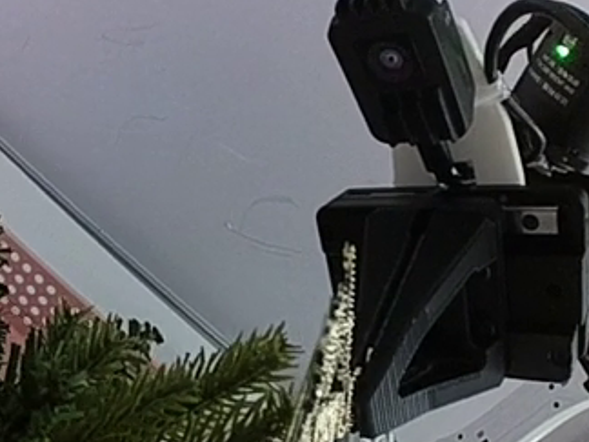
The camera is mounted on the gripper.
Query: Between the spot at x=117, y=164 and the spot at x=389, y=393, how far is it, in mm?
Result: 641 mm
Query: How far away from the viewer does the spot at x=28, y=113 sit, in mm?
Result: 737 mm
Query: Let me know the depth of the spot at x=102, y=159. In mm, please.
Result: 746 mm
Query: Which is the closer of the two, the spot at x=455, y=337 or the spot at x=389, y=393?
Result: the spot at x=389, y=393
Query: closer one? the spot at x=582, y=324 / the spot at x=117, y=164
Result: the spot at x=582, y=324
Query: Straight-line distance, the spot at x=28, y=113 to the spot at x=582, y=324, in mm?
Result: 715 mm
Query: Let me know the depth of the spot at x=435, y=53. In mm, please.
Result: 180 mm
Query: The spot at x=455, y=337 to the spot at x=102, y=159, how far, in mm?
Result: 626 mm
